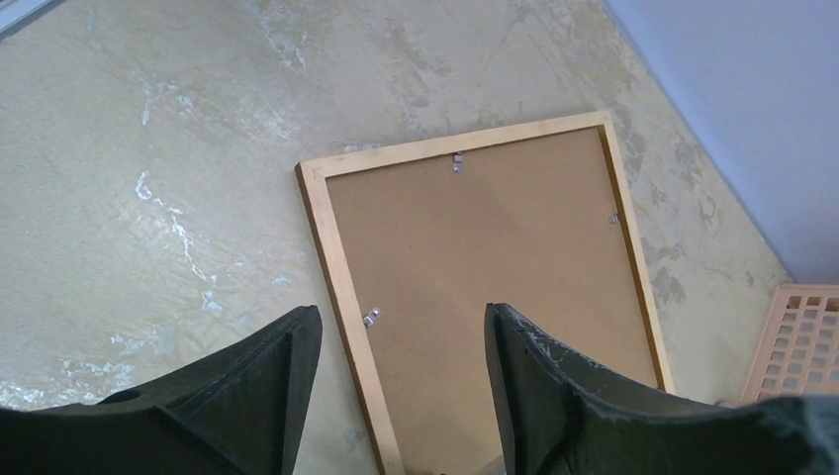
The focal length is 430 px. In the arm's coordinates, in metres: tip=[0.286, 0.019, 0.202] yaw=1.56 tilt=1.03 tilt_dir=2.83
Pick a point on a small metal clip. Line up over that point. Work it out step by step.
Small metal clip: pixel (371, 317)
Where the gripper would land: (299, 302)
Offset right in the picture ≈ 0.056 m
Offset up in the picture ≈ -0.011 m
Picture right, in the arm's axes = (cos(yaw), sin(yaw)) = (cos(1.56), sin(1.56)) = (0.011, 1.000)
Picture up, in the arm's axes = (-sin(yaw), cos(yaw)) = (-1.000, 0.011)
Move = offset right · picture right + offset up · picture up = 0.056 · (0.011, 1.000) + (-0.011) · (-1.000, 0.011) = (0.012, 0.056) m
Goal = tip + move = (0.286, 0.019) + (0.012, 0.056) = (0.298, 0.075) m
Length of the move = √(0.012² + 0.056²) = 0.057 m
Lined up already (within 0.02 m)? 0.057 ≥ 0.02, so no
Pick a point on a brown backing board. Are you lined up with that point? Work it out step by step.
Brown backing board: pixel (494, 233)
Where the gripper would land: (299, 302)
Offset right in the picture ≈ 0.173 m
Offset up in the picture ≈ 0.064 m
Picture right, in the arm's axes = (cos(yaw), sin(yaw)) = (cos(1.56), sin(1.56)) = (0.011, 1.000)
Picture up, in the arm's axes = (-sin(yaw), cos(yaw)) = (-1.000, 0.011)
Move = offset right · picture right + offset up · picture up = 0.173 · (0.011, 1.000) + 0.064 · (-1.000, 0.011) = (-0.062, 0.174) m
Goal = tip + move = (0.286, 0.019) + (-0.062, 0.174) = (0.224, 0.193) m
Length of the move = √((-0.062)² + 0.174²) = 0.185 m
Lined up (within 0.02 m)? 0.185 ≥ 0.02, so no
